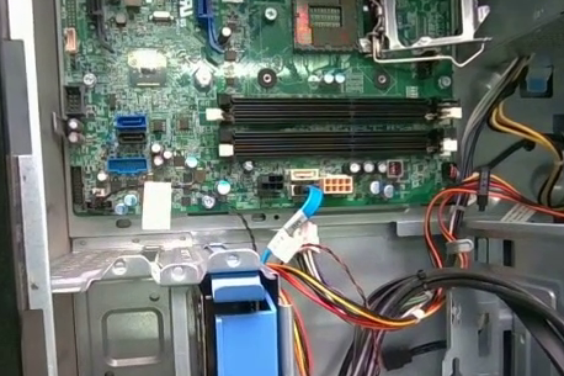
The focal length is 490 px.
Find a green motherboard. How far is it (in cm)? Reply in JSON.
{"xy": [218, 69], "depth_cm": 29.7}
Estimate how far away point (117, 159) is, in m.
0.283
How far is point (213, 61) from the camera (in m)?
0.296
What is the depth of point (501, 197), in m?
0.292
